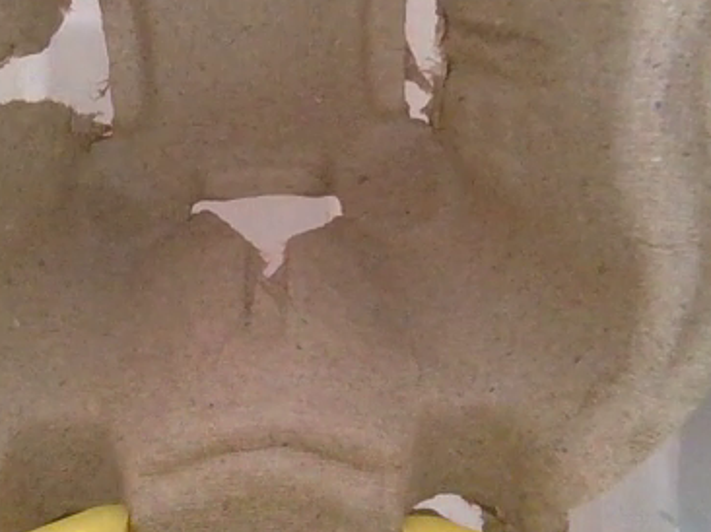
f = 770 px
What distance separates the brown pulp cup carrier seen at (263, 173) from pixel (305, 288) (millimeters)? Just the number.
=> 26
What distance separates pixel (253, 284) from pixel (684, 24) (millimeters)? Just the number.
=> 59
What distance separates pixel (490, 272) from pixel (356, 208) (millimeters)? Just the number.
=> 26
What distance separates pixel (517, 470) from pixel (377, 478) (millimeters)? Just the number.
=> 19
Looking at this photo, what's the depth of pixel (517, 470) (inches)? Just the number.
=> 3.8
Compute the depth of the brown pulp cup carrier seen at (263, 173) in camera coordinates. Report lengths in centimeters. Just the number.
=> 12.3
